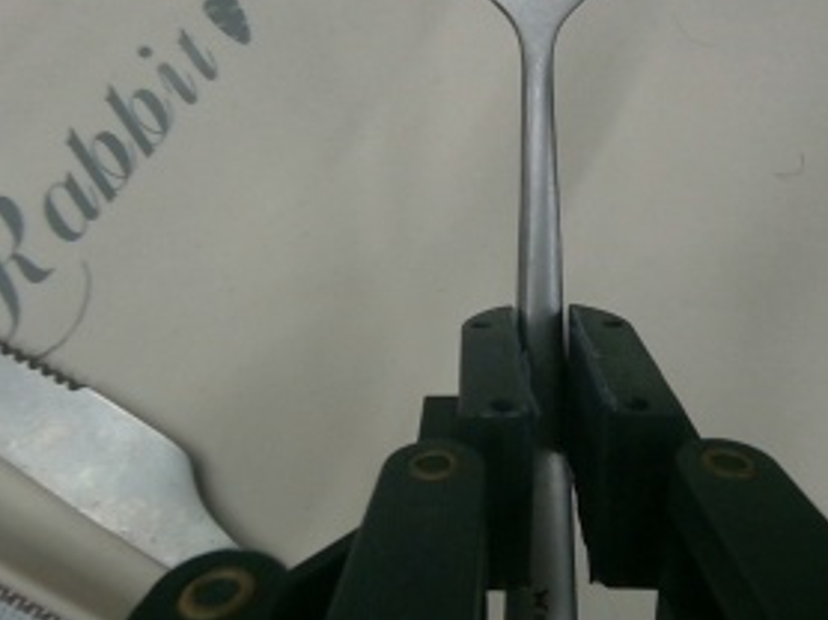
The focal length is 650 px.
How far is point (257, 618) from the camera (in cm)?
4.9
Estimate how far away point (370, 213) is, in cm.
15.8
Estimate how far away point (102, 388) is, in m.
0.139
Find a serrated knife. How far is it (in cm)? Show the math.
Position in the image: (96, 457)
Edge pixels: (13, 463), (69, 379)
Size in pixels = sqrt((69 - 13)^2 + (463 - 379)^2) = 101 px
True size: about 2.0 cm
Depth = focal length * true size / size in pixels = 650 * 2.0 / 101 = 12.9 cm
